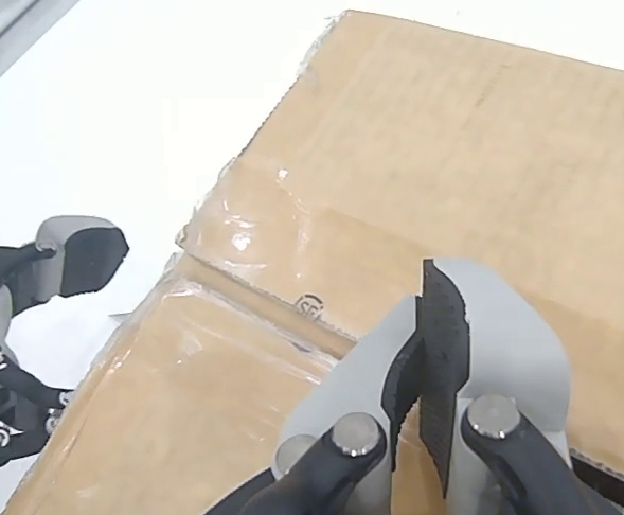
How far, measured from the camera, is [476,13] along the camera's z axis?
40.9cm

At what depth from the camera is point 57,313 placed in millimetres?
438

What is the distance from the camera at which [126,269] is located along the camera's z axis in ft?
1.411

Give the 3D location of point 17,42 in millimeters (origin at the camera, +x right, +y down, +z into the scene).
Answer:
(-914, -662, 1827)

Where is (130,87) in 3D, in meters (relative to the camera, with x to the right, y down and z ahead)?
(-0.167, -0.155, 0.526)

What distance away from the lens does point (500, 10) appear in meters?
0.400

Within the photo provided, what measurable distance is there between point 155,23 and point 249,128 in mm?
194

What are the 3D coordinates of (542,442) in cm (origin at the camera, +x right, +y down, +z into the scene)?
(3.6, 3.0, 7.5)

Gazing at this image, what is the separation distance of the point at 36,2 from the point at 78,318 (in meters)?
1.844

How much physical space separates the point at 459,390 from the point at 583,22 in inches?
15.07

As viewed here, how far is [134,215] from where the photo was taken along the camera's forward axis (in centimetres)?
45.2

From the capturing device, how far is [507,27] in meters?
0.390

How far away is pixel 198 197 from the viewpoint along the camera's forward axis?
1.425ft

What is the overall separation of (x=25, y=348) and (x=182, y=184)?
171 mm

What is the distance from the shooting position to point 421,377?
11.0 cm

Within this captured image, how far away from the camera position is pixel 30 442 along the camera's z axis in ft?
0.830
